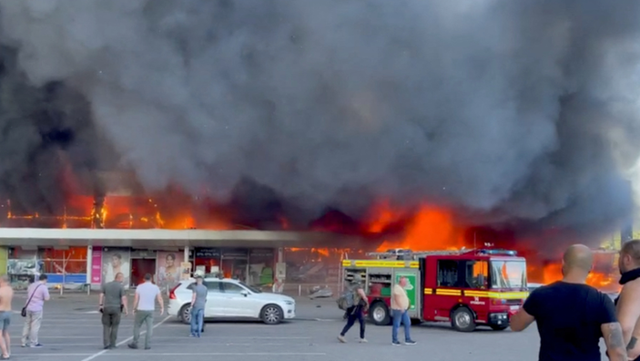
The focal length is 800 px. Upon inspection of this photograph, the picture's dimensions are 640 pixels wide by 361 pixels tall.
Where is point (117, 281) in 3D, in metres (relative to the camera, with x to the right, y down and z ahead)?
(-3.45, 1.72, 13.47)

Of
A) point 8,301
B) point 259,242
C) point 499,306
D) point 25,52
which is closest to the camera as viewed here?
point 8,301

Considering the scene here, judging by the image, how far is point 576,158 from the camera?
106 ft

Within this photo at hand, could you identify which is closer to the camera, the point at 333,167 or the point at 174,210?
the point at 333,167

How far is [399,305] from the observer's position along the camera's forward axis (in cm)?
1453

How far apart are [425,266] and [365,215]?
15623mm

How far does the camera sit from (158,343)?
14.6 meters

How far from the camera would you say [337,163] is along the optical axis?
30545 mm

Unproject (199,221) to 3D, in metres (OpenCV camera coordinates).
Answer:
(-5.55, 1.87, 36.58)

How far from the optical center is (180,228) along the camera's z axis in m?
36.5

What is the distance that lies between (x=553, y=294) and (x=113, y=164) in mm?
34817

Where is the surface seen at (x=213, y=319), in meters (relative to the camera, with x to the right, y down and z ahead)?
(-2.74, 3.57, 20.34)

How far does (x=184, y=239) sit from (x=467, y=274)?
1848 cm

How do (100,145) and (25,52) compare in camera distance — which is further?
(100,145)

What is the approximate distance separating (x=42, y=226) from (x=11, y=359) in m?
28.7

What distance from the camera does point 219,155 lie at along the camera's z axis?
31.3 m

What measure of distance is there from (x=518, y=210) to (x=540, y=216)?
938 millimetres

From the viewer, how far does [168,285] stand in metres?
33.8

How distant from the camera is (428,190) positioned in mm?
32156

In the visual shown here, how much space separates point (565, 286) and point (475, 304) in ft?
45.7

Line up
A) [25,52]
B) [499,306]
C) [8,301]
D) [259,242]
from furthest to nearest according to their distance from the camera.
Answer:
[259,242]
[25,52]
[499,306]
[8,301]

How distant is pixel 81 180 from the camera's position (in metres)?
38.7
